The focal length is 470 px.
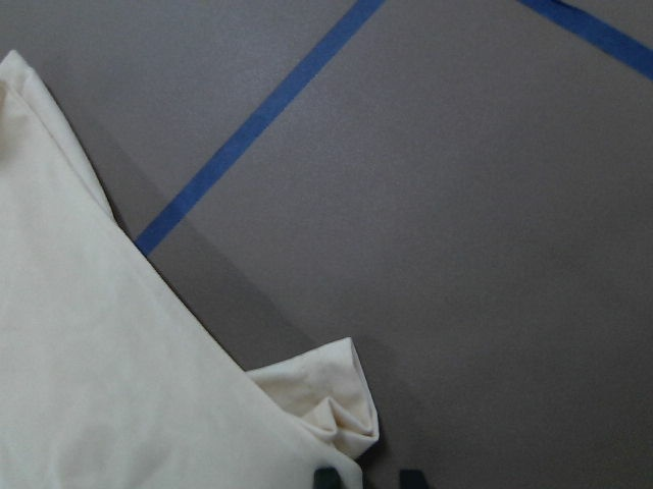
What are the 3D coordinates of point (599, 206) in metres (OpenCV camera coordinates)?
(0.094, -0.013, 0.163)

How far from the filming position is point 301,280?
0.603ft

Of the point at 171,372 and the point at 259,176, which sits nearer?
the point at 171,372

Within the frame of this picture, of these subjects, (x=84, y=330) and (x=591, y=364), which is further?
(x=84, y=330)

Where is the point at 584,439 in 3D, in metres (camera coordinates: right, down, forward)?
(0.081, 0.062, 0.149)

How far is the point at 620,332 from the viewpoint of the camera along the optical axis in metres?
0.153

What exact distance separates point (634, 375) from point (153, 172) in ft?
0.659

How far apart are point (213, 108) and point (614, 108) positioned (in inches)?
6.34

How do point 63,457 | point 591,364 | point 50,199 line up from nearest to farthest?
point 591,364 < point 63,457 < point 50,199

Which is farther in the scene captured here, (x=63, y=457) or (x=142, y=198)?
(x=142, y=198)

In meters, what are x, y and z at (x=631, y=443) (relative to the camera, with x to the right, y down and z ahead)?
(0.094, 0.062, 0.145)

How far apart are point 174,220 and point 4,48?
0.156 m

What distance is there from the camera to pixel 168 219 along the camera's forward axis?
0.673ft

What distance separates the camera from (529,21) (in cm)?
18.5

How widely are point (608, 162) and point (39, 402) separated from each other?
0.230 meters

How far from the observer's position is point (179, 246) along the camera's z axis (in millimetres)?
201

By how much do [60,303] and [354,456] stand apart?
13.4cm

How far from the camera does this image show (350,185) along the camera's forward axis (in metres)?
0.188

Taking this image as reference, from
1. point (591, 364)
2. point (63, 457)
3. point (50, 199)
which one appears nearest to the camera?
point (591, 364)

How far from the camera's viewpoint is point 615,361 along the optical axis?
151mm

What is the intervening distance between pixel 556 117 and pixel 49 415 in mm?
222

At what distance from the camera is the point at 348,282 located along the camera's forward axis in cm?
17.9

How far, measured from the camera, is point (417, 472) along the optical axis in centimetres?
15.8
